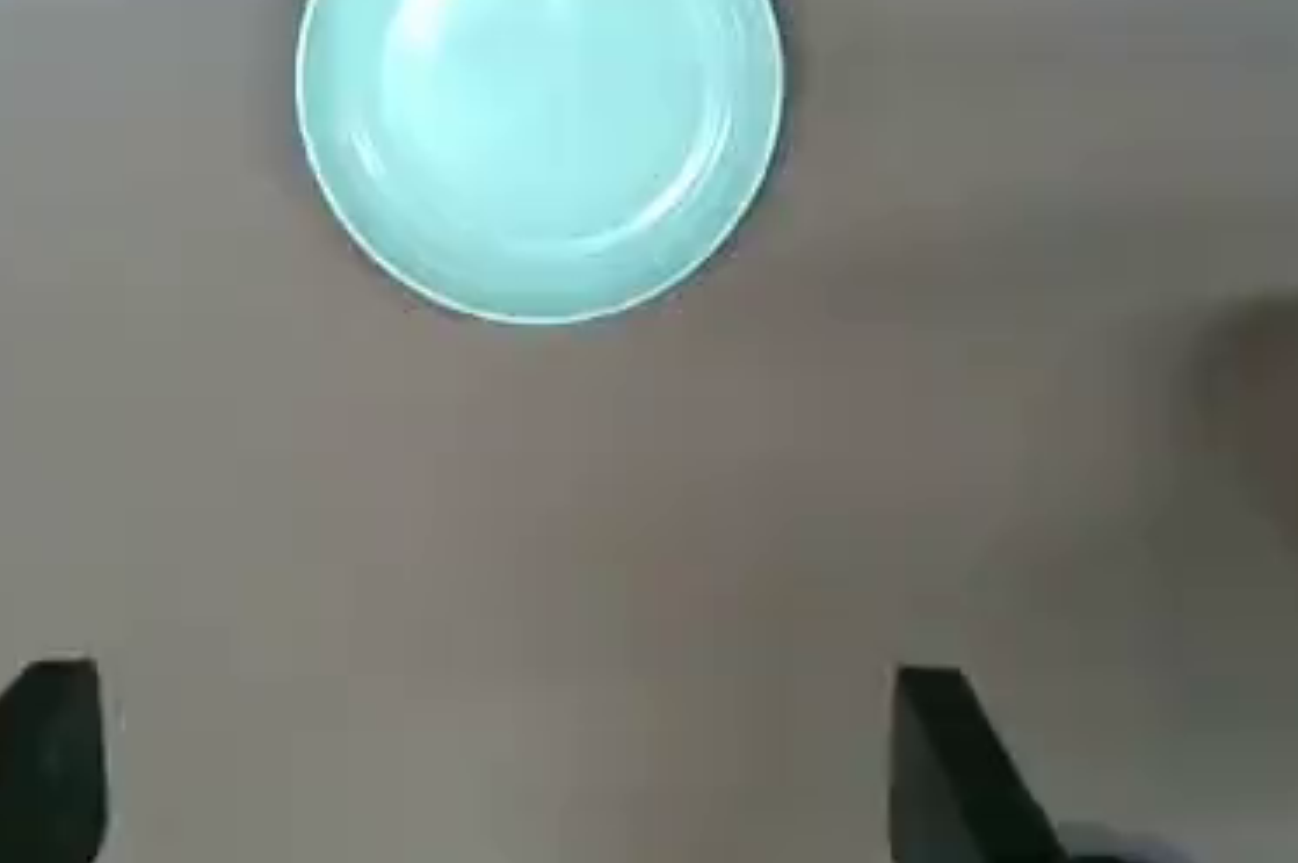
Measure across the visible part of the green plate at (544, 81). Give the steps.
Real span ≈ 20.0 cm
Edges: (297, 80), (781, 80)
Apparent span = 781 - 297 = 484 px
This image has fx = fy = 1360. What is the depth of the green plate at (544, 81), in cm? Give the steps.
Depth = focal length * real span / apparent span = 1360 * 20.0 / 484 = 56.2 cm
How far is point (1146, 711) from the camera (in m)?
0.636
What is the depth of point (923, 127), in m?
0.583
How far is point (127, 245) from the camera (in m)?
0.593
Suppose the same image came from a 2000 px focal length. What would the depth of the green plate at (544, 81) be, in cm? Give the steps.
Depth = focal length * real span / apparent span = 2000 * 20.0 / 484 = 82.6 cm
